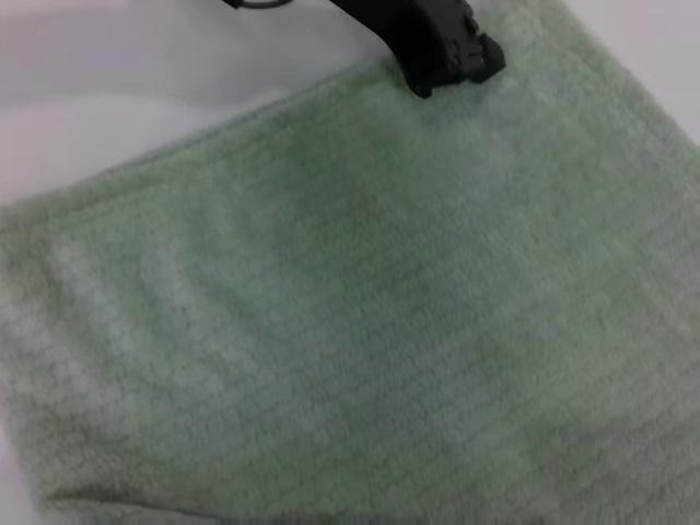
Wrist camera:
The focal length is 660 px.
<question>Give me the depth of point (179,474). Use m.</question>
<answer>Estimated at 0.290 metres.</answer>
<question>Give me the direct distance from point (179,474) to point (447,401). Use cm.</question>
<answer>Best guess: 12.4 centimetres.</answer>
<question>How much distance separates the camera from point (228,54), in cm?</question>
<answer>Depth: 37.3 centimetres.</answer>
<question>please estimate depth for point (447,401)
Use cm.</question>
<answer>Roughly 30.9 centimetres.</answer>
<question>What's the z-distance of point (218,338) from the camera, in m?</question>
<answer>0.311 metres or so.</answer>
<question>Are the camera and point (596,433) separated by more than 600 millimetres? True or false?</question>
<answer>False</answer>
